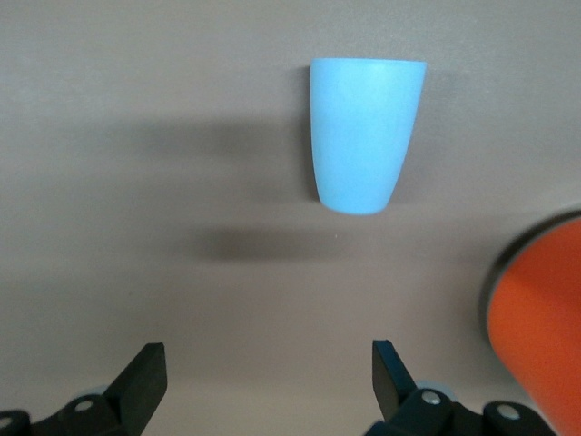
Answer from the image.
Prompt: Relative to the camera, is the point at (x=287, y=412) nearer than the point at (x=525, y=74)?
Response: No.

Prompt: So is the orange can at (x=540, y=336) further from the camera than 24 inches, would you say?
Response: No.

Prompt: How far does the camera sit from the point at (x=160, y=67)? Round it.
Response: Estimated at 11 inches.

Prompt: Quick one: depth of the point at (x=342, y=81)? Round it.
Response: Somewhere near 8 inches.

Prompt: Which one is closer up, the point at (x=111, y=331) or the point at (x=301, y=193)?
Response: The point at (x=301, y=193) is closer.

Prompt: What's the depth to the point at (x=35, y=318)? Round it.
Response: Its depth is about 14 inches.

Prompt: What's the straight distance from the orange can at (x=540, y=336) over to the point at (x=160, y=67)? Round it.
Response: The distance is about 14 inches.

